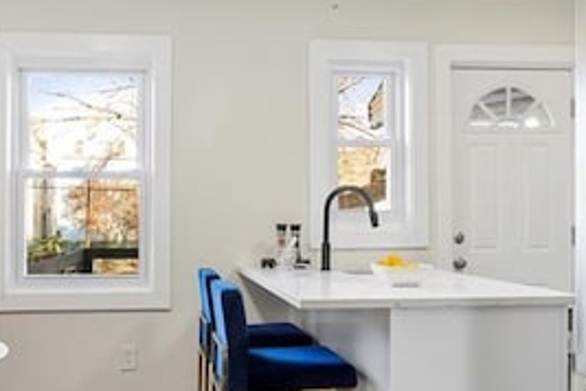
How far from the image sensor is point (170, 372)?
337 centimetres

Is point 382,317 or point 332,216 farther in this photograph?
point 332,216

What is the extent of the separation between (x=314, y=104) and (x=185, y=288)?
124 centimetres

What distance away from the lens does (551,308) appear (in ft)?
7.70

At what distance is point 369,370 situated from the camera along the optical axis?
2413 millimetres

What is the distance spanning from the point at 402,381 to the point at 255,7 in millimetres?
2208

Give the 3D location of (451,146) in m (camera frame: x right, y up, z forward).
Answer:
(0.87, 0.28, 3.78)

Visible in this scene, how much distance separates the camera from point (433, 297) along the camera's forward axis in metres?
2.22

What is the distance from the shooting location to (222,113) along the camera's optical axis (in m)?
3.48

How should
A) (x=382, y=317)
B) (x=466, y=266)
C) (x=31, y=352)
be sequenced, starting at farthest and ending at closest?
(x=466, y=266), (x=31, y=352), (x=382, y=317)

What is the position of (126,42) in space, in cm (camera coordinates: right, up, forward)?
(-91, 82, 337)

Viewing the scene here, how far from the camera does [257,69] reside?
353 centimetres

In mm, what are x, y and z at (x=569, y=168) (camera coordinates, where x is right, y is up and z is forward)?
(1574, 153, 3936)

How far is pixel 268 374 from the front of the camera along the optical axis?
7.40 feet

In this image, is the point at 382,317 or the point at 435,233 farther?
the point at 435,233

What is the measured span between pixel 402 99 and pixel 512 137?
0.68 meters

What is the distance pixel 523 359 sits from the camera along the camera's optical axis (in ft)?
7.59

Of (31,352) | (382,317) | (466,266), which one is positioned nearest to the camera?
(382,317)

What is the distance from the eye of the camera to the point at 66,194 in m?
3.46

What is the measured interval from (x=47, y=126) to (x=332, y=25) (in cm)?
170

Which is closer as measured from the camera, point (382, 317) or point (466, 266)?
point (382, 317)

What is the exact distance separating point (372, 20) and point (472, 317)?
1999 millimetres

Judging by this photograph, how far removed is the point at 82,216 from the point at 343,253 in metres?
1.49
